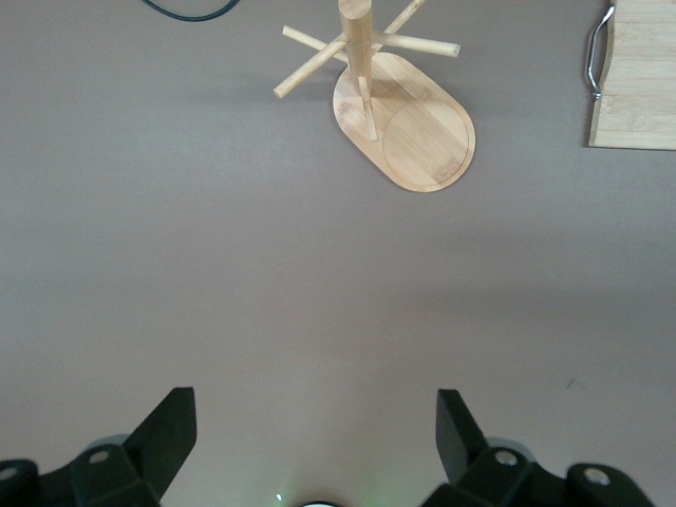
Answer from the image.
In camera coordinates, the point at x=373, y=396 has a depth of 0.66 m.
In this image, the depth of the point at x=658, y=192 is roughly 0.58 m.
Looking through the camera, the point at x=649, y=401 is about 0.63 m away.
